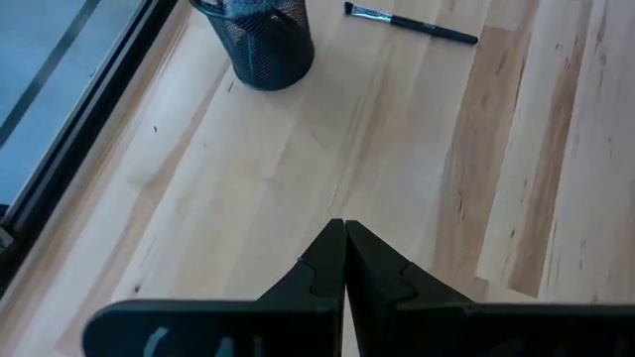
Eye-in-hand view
**Looking at this photo, what's the depth of the cup located at 260,45? Roughly is fine. Answer in a sentence.**
The distance from the camera to the cup located at 260,45 is 26 centimeters.

**Please tell me whether pixel 320,190 or pixel 111,104 is farther from the camera. Answer in a sentence.**
Of pixel 320,190 and pixel 111,104, the more distant from the viewpoint is pixel 111,104.

**Compare the depth of pixel 498,30 and pixel 173,20; which is closer to the camera? Answer in a sentence.**
Comparing pixel 498,30 with pixel 173,20, the nearer to the camera is pixel 498,30.

**how far apart the cup located at 260,45 and pixel 173,20
Roughly is fine. Answer in a sentence.**
The cup located at 260,45 and pixel 173,20 sit about 16 centimeters from each other.

